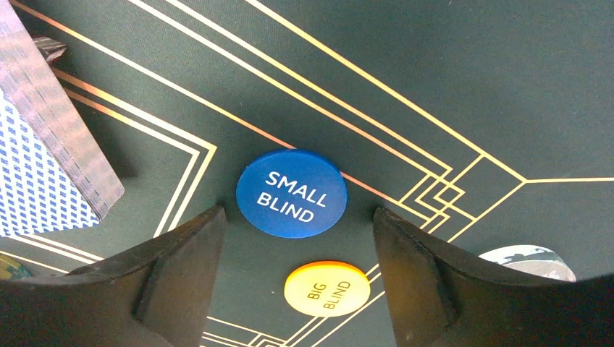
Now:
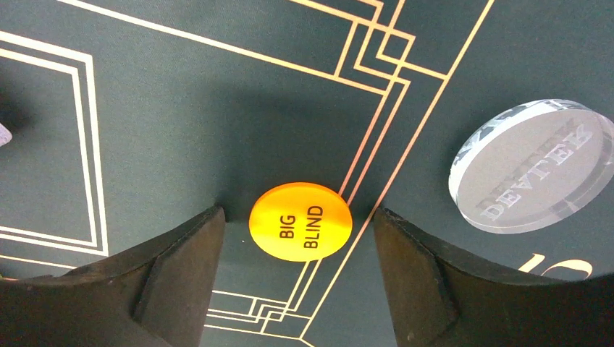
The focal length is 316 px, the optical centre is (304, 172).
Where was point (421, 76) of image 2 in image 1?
[458, 215]
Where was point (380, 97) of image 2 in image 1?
[425, 221]
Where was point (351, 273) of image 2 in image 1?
[348, 328]
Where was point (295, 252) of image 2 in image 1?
[314, 309]
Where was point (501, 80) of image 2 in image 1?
[510, 229]
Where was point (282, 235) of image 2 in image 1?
[310, 296]
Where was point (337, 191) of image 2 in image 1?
[365, 272]
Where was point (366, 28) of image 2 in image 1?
[434, 180]
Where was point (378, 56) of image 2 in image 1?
[435, 197]
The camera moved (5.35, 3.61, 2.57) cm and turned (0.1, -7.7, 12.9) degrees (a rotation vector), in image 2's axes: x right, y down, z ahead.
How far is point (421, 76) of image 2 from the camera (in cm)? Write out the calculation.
Same point in image 1: (458, 215)
Lens distortion: small
Corrected for the turn = (458, 215) rotated by (-0.1, 7.7, -12.9) degrees = (521, 176)
Parallax in x = 521 - 421 = 100 px
Pixels from centre = 521 - 304 = 217 px
Depth = (focal length · move right - pixels from centre · move ahead) / parallax = (316 · 5.35 - 217 · 2.57) / 100 = (1690.6 - 557.69) / 100 = 1132.91 / 100 = 11.3 cm
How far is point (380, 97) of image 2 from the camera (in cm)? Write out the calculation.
Same point in image 1: (425, 221)
Lens distortion: small
Corrected for the turn = (425, 221) rotated by (-0.1, 7.7, -12.9) degrees = (485, 190)
Parallax in x = 485 - 380 = 105 px
Pixels from centre = 485 - 304 = 181 px
Depth = (focal length · move right - pixels from centre · move ahead) / parallax = (316 · 5.35 - 181 · 2.57) / 105 = (1690.6 - 465.17) / 105 = 1225.43 / 105 = 11.7 cm
